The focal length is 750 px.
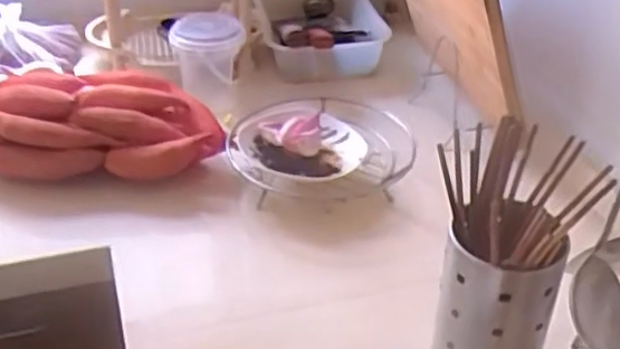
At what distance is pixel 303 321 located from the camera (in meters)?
0.770

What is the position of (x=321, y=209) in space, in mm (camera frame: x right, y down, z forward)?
(13, 42, 891)

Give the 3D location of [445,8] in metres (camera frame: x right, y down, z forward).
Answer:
(0.177, -0.217, 0.978)

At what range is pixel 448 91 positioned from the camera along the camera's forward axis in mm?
1120

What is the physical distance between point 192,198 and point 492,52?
39.9 cm

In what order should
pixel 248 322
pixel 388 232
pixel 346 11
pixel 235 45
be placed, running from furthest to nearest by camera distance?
pixel 346 11
pixel 235 45
pixel 388 232
pixel 248 322

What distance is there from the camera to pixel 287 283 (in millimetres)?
808

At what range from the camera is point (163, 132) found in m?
0.913

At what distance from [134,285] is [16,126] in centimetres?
25.8

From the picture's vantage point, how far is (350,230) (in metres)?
0.877

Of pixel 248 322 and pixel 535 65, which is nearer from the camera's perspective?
pixel 248 322

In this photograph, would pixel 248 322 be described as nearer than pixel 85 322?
Yes

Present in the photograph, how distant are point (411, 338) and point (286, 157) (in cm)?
30.6

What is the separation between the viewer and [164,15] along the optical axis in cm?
129.3

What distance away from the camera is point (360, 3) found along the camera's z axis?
1279 mm

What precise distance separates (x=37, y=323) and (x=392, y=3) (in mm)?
818

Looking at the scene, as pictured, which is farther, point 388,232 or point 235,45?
point 235,45

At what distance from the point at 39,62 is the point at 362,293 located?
61.2 centimetres

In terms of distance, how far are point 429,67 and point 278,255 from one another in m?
0.437

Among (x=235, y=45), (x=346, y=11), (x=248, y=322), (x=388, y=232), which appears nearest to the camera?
(x=248, y=322)

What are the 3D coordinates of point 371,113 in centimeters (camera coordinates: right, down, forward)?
(8.2, -8.1, 100.3)

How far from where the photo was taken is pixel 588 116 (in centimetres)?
111.1

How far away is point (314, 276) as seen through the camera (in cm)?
81.4
